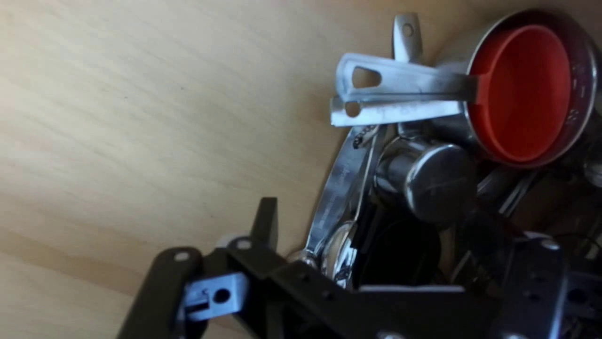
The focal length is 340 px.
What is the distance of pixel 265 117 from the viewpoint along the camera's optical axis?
191 mm

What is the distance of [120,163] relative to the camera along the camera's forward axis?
0.174 m

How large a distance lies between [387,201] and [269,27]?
0.383 ft

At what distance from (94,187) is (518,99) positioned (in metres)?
0.248

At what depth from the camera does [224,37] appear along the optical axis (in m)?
0.178

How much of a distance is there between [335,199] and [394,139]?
0.169ft

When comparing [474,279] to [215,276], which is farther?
[474,279]

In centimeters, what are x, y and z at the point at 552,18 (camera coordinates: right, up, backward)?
(12.9, 7.9, -17.9)

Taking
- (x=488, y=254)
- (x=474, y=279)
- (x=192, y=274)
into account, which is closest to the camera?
(x=192, y=274)

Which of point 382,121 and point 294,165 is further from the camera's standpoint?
point 294,165

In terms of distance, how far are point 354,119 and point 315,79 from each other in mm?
48

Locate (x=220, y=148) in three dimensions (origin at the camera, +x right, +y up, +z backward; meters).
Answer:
(-0.044, 0.012, -0.187)

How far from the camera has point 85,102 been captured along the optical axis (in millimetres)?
165

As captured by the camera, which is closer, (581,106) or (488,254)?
(488,254)

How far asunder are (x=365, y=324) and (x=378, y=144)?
141 mm

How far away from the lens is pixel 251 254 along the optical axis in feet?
0.357

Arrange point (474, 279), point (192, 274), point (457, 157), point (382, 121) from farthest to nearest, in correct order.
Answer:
point (474, 279), point (457, 157), point (382, 121), point (192, 274)

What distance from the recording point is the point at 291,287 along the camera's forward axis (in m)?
0.086

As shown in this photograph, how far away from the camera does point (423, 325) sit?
3.25 inches

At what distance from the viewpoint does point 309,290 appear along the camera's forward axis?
0.281ft

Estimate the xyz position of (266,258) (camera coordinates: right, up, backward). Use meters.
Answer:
(-0.011, -0.027, -0.105)

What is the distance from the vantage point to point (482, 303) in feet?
0.294

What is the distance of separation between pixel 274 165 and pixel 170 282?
109mm
